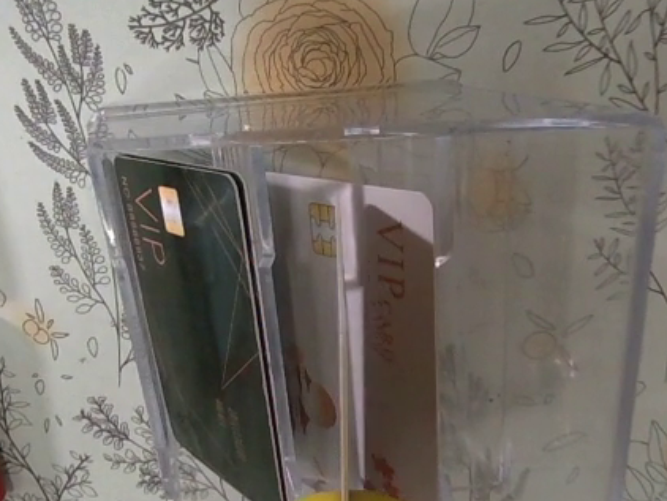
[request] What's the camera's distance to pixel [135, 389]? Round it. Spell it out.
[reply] nineteen centimetres
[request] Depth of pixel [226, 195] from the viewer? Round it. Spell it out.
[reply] twelve centimetres
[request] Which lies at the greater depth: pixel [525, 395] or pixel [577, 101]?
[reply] pixel [525, 395]
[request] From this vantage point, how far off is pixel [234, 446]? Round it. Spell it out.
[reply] fifteen centimetres
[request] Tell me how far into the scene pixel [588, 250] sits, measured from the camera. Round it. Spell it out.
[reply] seventeen centimetres
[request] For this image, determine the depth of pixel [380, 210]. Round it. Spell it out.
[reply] eleven centimetres
